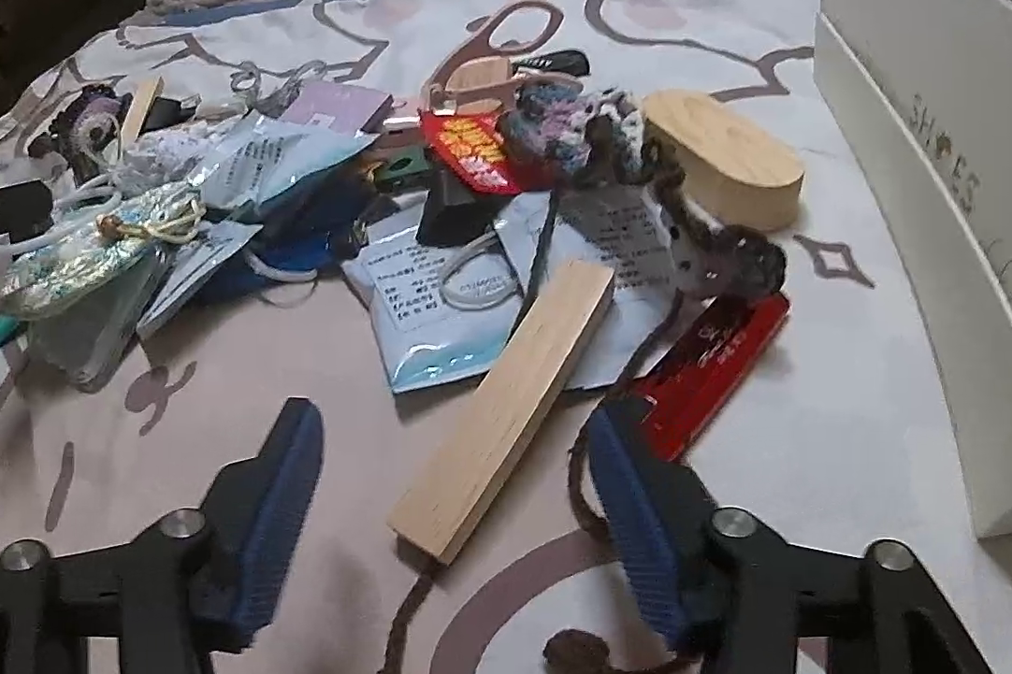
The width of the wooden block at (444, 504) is 0.02 m.
